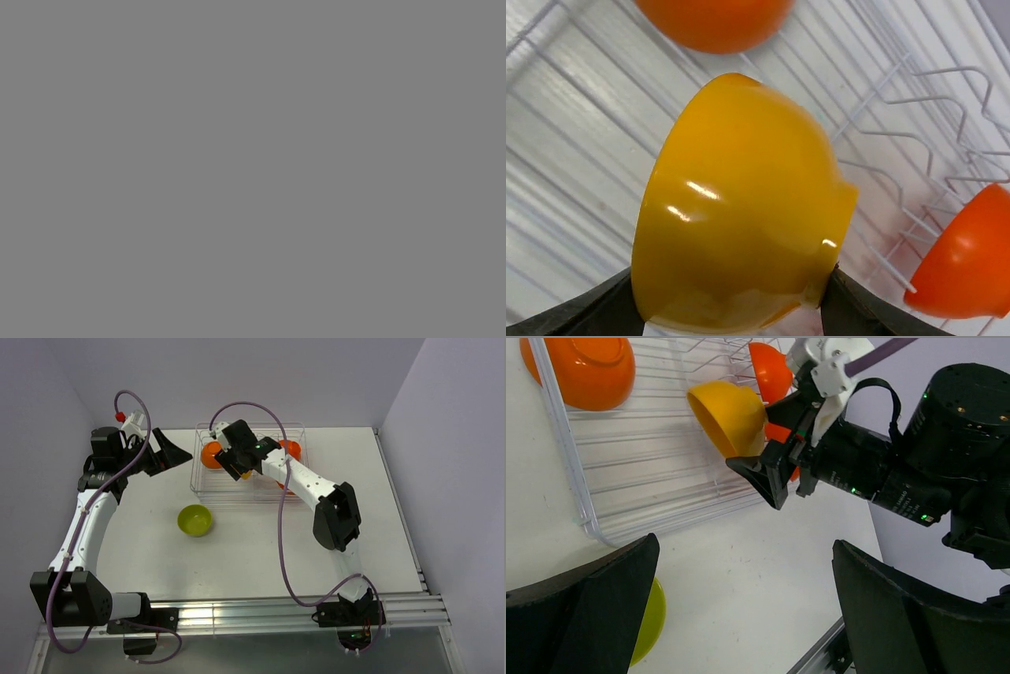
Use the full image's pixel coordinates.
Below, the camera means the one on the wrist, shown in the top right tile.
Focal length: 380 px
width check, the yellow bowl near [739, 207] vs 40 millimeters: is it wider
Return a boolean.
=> true
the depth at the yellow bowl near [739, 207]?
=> Approximately 11.2 centimeters.
